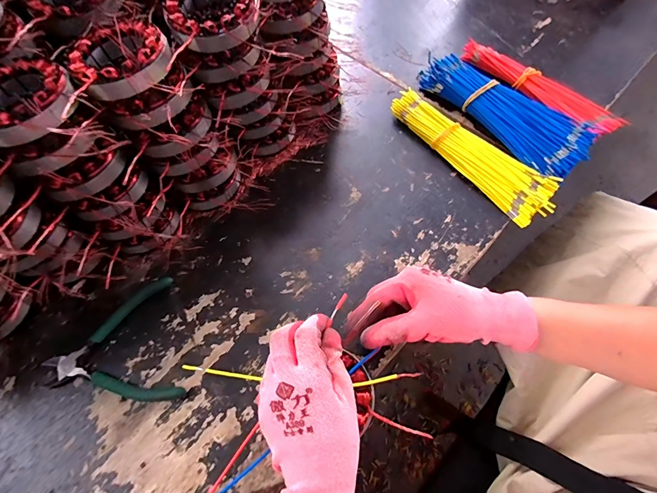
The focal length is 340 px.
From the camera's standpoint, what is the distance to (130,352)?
1.197ft

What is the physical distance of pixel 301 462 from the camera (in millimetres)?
249

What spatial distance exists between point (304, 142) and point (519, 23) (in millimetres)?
440

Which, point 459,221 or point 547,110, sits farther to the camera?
point 547,110

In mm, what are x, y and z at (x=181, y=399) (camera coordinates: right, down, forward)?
(-146, 151, 341)

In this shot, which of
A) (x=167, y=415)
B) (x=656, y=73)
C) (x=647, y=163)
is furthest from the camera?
(x=656, y=73)

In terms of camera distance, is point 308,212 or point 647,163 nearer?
point 308,212

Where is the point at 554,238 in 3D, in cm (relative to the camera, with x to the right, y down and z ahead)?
(34.9, -1.3, 53.0)

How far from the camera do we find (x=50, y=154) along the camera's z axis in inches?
11.65

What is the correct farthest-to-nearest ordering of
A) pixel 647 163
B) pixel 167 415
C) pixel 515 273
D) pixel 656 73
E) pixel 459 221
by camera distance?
pixel 656 73, pixel 647 163, pixel 515 273, pixel 459 221, pixel 167 415

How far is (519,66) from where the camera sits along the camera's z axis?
51.5 cm

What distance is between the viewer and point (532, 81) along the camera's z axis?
50.0 cm

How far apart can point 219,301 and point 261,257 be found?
0.229 feet

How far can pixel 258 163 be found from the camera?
47.7 centimetres

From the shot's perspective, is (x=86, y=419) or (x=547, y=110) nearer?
(x=86, y=419)

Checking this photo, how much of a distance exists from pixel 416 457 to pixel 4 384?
2.558ft

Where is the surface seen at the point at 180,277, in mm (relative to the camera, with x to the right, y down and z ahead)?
(-174, 36, 405)

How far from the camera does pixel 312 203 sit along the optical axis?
44.3 centimetres

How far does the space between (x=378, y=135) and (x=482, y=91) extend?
6.02 inches

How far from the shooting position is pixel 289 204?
0.44m

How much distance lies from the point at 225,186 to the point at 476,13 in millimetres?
544

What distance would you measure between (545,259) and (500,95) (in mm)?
250

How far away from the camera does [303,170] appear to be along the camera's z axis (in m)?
0.47
